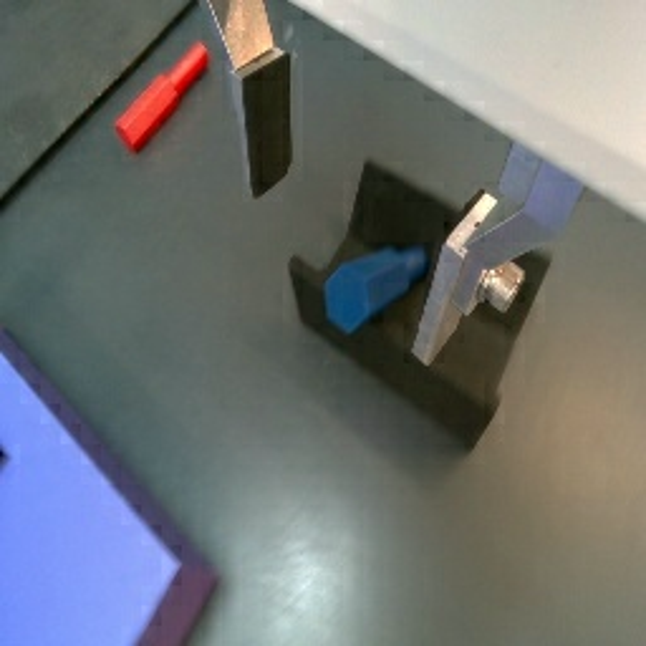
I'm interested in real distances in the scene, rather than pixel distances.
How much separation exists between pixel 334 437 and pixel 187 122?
0.26 m

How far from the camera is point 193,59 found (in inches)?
14.16

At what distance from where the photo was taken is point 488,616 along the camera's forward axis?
0.19 meters

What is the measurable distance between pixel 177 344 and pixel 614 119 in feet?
0.83

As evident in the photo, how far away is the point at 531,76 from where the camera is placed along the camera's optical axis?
6.2 cm

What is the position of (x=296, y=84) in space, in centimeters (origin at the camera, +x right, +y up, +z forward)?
(-1.7, 16.3, 35.4)

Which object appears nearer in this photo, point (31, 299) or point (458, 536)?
point (458, 536)

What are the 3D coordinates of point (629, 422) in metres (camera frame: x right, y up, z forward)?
(0.173, -0.040, 0.216)

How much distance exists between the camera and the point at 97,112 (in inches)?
14.71

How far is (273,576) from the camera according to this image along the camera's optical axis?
208 millimetres

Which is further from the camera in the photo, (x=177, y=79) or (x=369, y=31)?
(x=177, y=79)

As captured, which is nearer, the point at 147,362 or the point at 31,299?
the point at 147,362

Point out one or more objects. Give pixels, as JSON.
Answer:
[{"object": "fixture", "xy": [420, 319]}]

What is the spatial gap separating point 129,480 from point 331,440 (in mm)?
115

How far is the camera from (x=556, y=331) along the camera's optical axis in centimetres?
24.0

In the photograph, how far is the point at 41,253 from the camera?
0.31 m

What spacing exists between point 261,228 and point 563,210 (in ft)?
0.77

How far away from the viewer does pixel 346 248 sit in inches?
10.71
